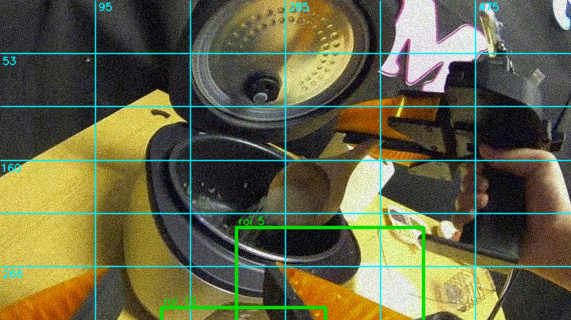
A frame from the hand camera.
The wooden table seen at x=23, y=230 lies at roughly 262 mm from the camera.
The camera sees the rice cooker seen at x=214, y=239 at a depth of 238 mm.
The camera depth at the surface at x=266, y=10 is 282 mm.
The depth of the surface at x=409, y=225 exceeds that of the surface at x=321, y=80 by 410 mm.
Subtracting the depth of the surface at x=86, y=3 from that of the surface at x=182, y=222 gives -385 mm.
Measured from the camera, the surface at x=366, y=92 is 872 mm away.
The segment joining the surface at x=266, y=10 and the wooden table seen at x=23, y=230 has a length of 381 mm.
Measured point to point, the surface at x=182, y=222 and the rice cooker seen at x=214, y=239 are 30 mm apart.
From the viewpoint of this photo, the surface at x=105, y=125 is 535 mm away.
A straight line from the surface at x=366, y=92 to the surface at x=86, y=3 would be 820 mm long.
